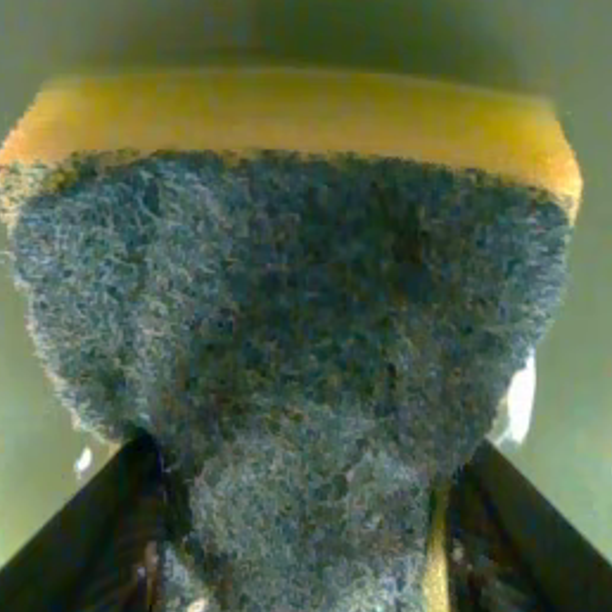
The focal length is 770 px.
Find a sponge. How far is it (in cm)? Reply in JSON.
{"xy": [290, 228], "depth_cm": 7.0}
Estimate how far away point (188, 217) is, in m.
0.070
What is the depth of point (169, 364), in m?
0.076
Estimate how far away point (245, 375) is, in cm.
7.6
